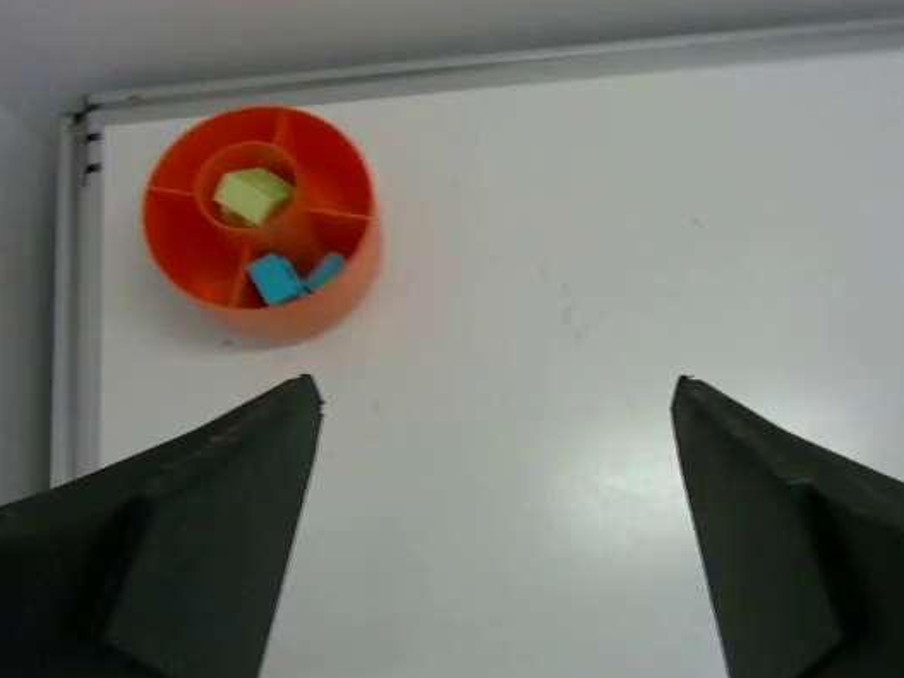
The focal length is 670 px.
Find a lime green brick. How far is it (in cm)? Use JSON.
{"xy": [253, 194], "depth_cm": 40.9}
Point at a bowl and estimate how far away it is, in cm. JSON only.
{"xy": [357, 266], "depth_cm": 44.6}
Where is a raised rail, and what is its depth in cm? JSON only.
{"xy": [568, 62], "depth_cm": 60.5}
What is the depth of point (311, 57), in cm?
58.5
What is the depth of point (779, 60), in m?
0.62
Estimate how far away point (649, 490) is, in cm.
49.1
